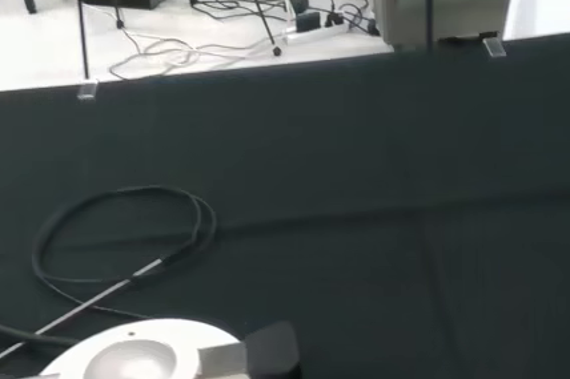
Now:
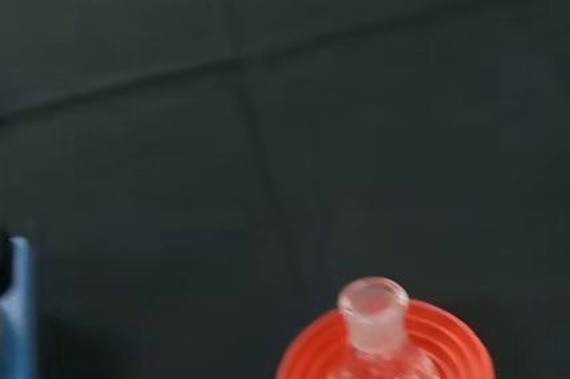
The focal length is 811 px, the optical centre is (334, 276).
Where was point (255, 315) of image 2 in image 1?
out of view
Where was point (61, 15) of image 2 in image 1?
[262, 151]
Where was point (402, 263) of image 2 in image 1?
out of view
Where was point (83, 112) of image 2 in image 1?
[285, 236]
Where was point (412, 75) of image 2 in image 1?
[562, 246]
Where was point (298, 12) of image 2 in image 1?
[463, 178]
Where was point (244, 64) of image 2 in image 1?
[419, 215]
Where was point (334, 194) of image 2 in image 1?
[501, 337]
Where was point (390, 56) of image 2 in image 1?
[543, 227]
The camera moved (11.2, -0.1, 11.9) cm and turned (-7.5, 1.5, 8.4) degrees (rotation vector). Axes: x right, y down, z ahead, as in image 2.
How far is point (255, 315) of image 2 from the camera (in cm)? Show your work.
In image 1: out of view, so can't triangulate
Depth ~ 45.5 cm
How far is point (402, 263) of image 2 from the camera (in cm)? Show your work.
In image 1: out of view, so can't triangulate
Depth ~ 46.6 cm
